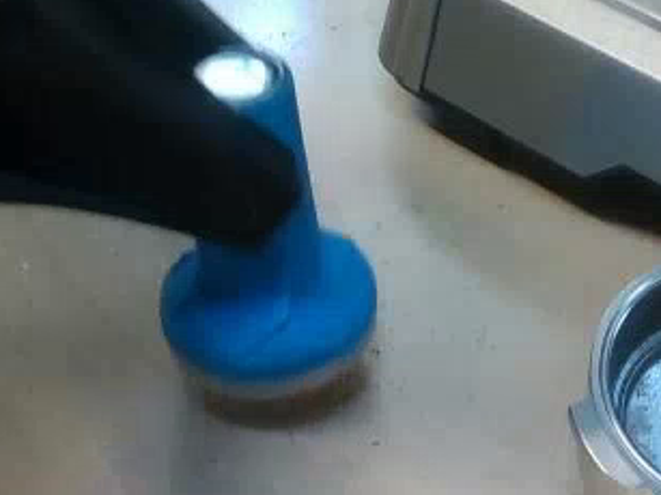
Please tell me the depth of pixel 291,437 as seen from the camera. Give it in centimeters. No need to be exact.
31 cm.
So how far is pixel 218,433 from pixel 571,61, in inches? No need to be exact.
5 in.
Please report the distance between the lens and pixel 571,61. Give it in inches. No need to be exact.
13 in.
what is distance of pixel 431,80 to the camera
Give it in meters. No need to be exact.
0.36 m.
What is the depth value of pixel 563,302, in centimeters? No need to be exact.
33 cm.
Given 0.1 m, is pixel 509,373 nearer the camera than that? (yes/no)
No.
